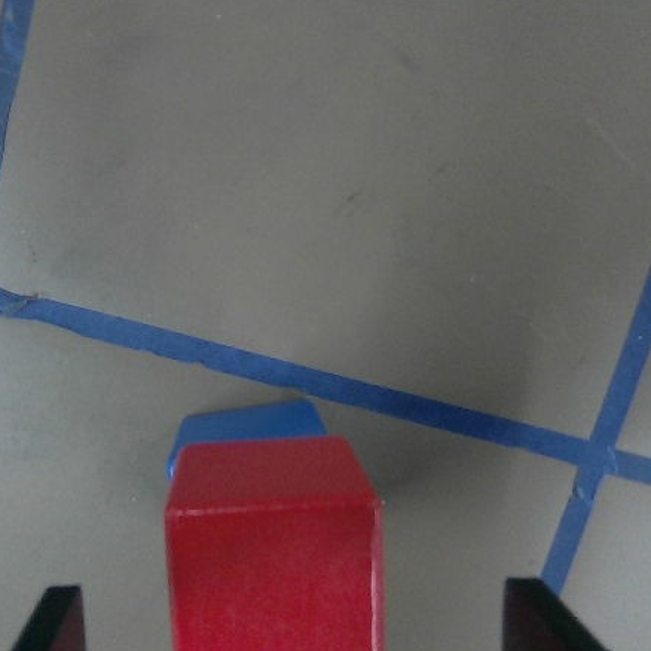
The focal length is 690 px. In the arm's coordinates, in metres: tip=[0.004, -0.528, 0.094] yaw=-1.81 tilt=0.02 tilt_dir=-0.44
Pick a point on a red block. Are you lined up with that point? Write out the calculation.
Red block: at (272, 519)
Spot straight below the gripper: (288, 596)
Error right in the picture ≈ -0.004 m
Error up in the picture ≈ 0.021 m
Picture right, in the arm's axes = (cos(yaw), sin(yaw)) = (cos(-1.81), sin(-1.81)) = (-0.237, -0.972)
Picture up, in the arm's axes = (-sin(yaw), cos(yaw)) = (0.972, -0.237)
Move = error right × picture right + error up × picture up = -0.004 × (-0.237, -0.972) + 0.021 × (0.972, -0.237) = (0.021, -0.001) m
Goal = tip + move = (0.004, -0.528) + (0.021, -0.001) = (0.025, -0.529) m
Distance to move = √(0.021² + (-0.001)²) = 0.021 m
Lined up (within 0.02 m)? 0.021 ≥ 0.02, so no
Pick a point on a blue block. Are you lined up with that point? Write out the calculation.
Blue block: at (280, 421)
Spot straight below the gripper: (288, 596)
Error right in the picture ≈ 0.003 m
Error up in the picture ≈ 0.027 m
Picture right, in the arm's axes = (cos(yaw), sin(yaw)) = (cos(-1.81), sin(-1.81)) = (-0.237, -0.972)
Picture up, in the arm's axes = (-sin(yaw), cos(yaw)) = (0.972, -0.237)
Move = error right × picture right + error up × picture up = 0.003 × (-0.237, -0.972) + 0.027 × (0.972, -0.237) = (0.026, -0.009) m
Goal = tip + move = (0.004, -0.528) + (0.026, -0.009) = (0.030, -0.537) m
Distance to move = √(0.026² + (-0.009)²) = 0.028 m
Lined up (within 0.02 m)? 0.028 ≥ 0.02, so no
